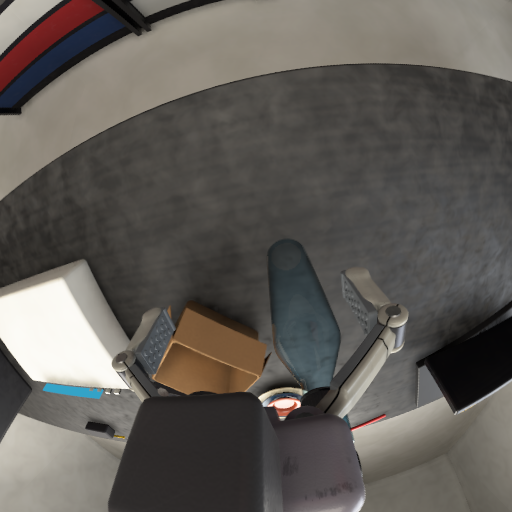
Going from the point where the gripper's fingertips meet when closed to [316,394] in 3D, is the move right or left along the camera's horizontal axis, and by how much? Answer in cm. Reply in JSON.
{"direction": "right", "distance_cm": 4.7}

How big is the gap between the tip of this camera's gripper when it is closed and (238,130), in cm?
30.9

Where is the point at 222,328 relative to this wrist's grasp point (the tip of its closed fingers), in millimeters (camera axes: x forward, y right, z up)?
(290, -55, -101)

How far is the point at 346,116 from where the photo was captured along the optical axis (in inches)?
13.25

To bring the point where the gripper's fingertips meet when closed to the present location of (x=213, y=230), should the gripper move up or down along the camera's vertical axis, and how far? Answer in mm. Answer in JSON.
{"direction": "up", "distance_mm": 66}

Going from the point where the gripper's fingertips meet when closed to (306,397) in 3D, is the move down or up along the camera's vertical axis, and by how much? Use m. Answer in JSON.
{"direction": "down", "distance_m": 0.085}

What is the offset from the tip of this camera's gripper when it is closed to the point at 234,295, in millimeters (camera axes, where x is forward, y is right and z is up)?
(339, -38, -50)

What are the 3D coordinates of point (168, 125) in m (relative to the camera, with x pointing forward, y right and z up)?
(0.343, -0.137, 0.204)

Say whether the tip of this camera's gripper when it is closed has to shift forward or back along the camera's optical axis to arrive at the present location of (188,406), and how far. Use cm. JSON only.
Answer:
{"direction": "back", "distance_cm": 9.3}

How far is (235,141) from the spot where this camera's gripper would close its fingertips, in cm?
30.4

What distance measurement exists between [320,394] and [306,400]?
12 mm

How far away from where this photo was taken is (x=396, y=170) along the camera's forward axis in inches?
14.51

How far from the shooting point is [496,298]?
0.49 metres

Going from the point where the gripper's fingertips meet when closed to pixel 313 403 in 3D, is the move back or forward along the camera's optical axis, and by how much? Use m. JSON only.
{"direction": "forward", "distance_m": 0.034}

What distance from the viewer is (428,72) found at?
289 mm

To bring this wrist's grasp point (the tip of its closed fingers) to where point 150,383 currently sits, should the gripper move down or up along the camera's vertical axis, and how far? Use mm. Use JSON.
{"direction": "down", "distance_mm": 23}

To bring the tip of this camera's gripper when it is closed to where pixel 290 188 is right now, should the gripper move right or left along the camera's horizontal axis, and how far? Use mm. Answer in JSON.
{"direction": "right", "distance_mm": 56}

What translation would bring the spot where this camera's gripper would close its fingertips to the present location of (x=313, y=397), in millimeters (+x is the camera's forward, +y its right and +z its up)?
(38, 45, -83)
